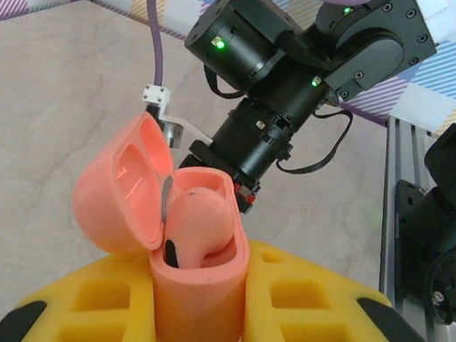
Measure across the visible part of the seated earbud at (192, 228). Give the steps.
Real size ~ 1.5 cm
Edges: (165, 228), (233, 228)
Size in pixels = 233 - 165 = 68 px
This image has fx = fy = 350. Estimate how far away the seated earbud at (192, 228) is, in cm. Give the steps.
Depth = focal length * real size / size in pixels = 350 * 1.5 / 68 = 7.7 cm
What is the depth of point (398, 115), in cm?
67.1
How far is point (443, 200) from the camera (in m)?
0.379
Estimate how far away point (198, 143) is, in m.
0.276
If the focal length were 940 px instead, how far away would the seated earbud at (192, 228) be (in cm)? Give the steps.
Depth = focal length * real size / size in pixels = 940 * 1.5 / 68 = 20.7 cm
